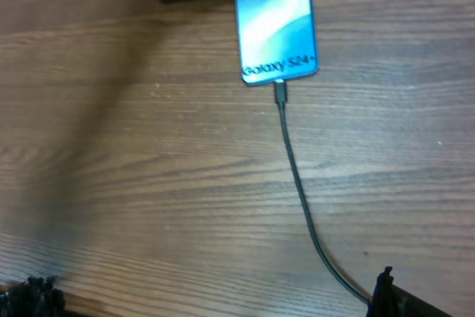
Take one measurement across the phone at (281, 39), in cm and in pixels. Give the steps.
Real size ~ 7.4 cm
Edges: (239, 43), (315, 36)
Size in the image = sqrt((315 - 239)**2 + (43 - 36)**2) = 76 px
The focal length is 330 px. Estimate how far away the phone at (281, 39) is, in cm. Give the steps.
Distance = focal length * real size / size in the image = 330 * 7.4 / 76 = 32.1 cm
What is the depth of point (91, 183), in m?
0.402
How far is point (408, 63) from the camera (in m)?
0.286
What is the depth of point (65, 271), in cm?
41.3
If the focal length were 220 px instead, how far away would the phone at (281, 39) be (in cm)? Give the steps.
Distance = focal length * real size / size in the image = 220 * 7.4 / 76 = 21.4 cm
